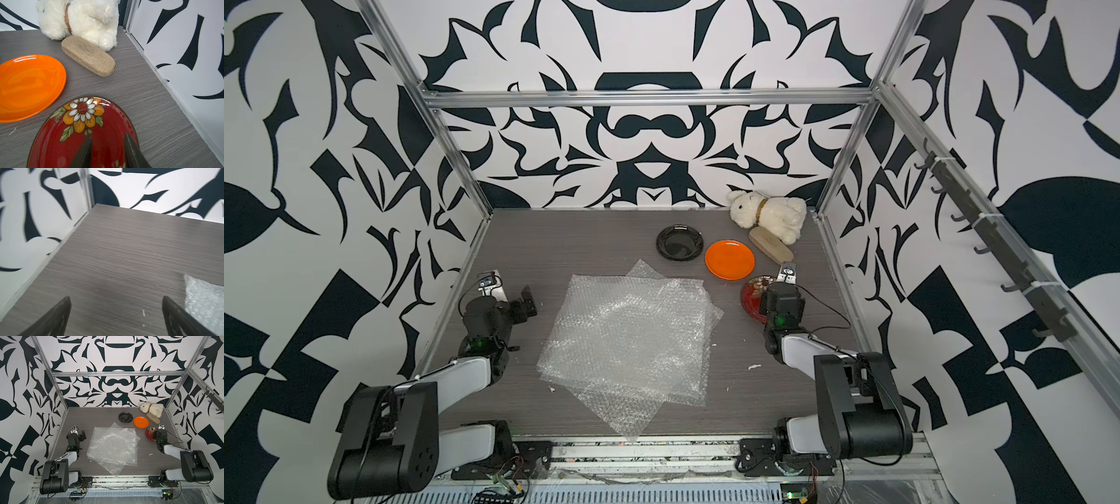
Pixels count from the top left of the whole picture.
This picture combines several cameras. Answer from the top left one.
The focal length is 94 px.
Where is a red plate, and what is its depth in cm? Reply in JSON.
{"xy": [82, 127], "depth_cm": 16.3}
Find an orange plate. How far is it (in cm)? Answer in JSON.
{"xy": [21, 87], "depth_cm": 19.6}
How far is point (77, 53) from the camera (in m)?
0.24
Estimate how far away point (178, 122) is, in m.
0.20
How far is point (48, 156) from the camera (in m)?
0.13
